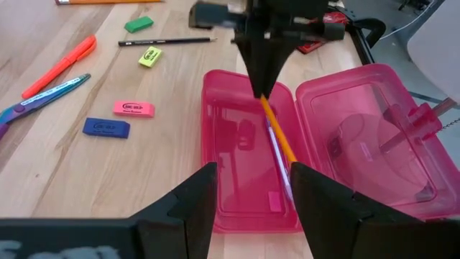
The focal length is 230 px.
[request] Looking from the camera, should the label 'the yellow eraser is on the left of the purple-handled scissors' be rejected?
1) no 2) yes
[reply] 2
[request] If a crop box centered on the purple-handled scissors were slid until it was centered on the yellow eraser, would it slide left or right?
1) left 2) right
[reply] 2
